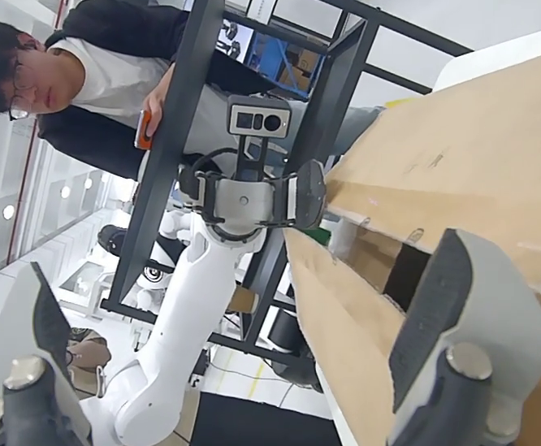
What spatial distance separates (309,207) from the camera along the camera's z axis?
1.121 ft

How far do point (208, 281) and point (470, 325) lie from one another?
0.452m

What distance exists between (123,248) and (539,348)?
84.5cm

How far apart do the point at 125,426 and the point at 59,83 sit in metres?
0.719

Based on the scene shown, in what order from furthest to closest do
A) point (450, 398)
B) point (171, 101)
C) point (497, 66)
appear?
point (171, 101), point (497, 66), point (450, 398)

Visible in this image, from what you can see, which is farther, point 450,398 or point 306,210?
point 306,210

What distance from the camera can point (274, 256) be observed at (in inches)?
35.05

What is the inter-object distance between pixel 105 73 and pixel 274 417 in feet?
3.211

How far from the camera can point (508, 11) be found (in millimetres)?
1467

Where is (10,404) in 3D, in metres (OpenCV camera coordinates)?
(-0.050, 0.035, 0.071)

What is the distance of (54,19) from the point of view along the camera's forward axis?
4388 millimetres

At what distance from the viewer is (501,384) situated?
0.252ft

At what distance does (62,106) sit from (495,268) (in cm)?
99.5

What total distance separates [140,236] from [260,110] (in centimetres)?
57.1

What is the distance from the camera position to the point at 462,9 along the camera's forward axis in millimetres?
1790

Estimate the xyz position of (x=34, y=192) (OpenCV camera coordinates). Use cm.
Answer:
(-303.2, -32.3, 481.5)

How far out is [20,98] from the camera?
0.814 metres

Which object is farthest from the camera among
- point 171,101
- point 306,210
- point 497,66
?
point 171,101

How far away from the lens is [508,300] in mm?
80

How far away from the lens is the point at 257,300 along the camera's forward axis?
905 millimetres

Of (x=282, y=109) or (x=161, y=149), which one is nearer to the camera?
(x=282, y=109)

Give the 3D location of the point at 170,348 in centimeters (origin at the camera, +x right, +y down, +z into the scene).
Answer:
(-13.9, 17.8, 52.9)
